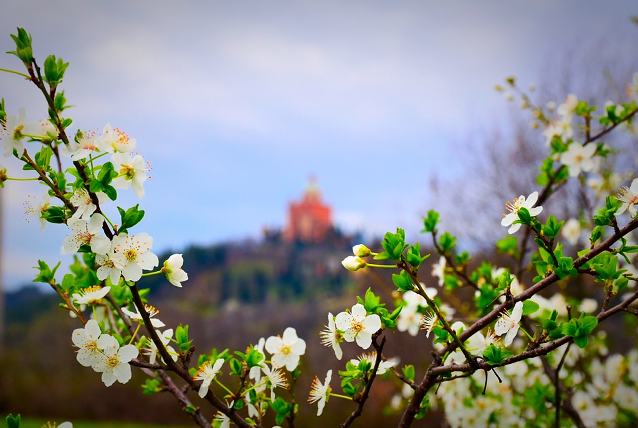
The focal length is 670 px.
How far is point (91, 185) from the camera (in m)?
0.37
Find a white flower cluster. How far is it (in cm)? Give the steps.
Position in the image: (103, 353)
Edges: (76, 328), (130, 377)
Size in pixels = √((130 − 76)² + (377 − 328)²) = 73 px
Physical size ≈ 4.4 cm
Depth = focal length × physical size / size in pixels = 670 × 4.4 / 73 = 40.4 cm
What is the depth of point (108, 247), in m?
0.38
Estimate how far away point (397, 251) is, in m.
0.39
